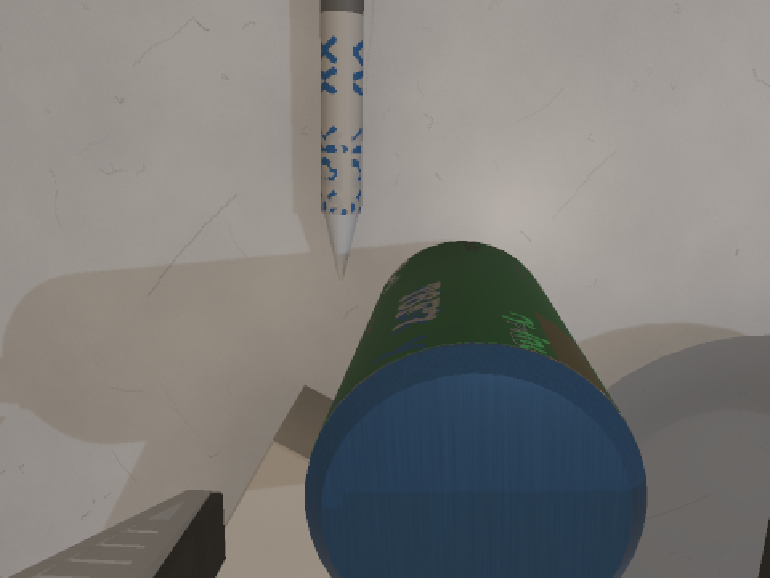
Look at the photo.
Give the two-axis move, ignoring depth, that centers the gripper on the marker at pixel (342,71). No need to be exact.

left by 4 cm, up by 9 cm

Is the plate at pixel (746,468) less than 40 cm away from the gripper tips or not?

yes

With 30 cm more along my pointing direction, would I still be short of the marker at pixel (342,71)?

no

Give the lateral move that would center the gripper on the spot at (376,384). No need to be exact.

left by 2 cm

